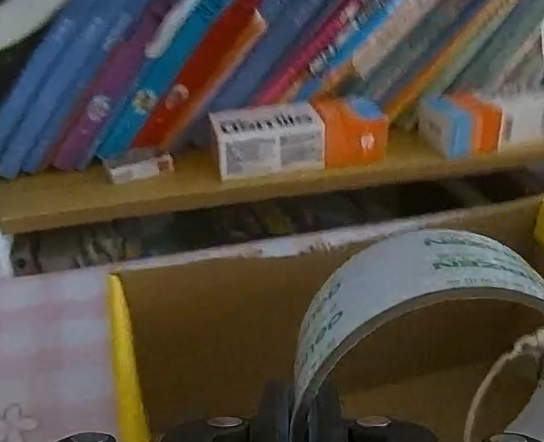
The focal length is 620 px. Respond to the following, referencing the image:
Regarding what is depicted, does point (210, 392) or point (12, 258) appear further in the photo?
point (12, 258)

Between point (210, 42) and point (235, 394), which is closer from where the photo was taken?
point (235, 394)

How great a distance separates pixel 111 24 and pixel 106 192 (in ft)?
0.457

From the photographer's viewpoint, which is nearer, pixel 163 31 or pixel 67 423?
pixel 67 423

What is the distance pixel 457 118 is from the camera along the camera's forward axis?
0.520 m

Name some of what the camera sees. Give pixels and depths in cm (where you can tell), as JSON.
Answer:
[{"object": "watch strap", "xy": [508, 375]}, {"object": "bookshelf", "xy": [304, 176], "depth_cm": 51.8}, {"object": "tape roll", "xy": [449, 326], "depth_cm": 35.3}, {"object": "box", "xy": [126, 359], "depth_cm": 24.3}]

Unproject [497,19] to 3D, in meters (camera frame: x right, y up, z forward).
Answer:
(0.214, 0.195, 0.546)

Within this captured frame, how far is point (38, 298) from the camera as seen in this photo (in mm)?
450

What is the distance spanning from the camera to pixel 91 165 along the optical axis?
0.537m

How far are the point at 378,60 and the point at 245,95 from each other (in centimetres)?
12.7

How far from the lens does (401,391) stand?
1.192ft

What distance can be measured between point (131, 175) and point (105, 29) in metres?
0.124

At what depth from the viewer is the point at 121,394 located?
0.723 feet

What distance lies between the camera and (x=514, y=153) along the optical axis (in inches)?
21.51

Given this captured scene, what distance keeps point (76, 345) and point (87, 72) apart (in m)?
0.228

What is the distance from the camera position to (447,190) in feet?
2.308

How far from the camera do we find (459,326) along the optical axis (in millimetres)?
355

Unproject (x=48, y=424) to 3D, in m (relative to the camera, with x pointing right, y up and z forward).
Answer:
(-0.138, -0.123, 0.348)
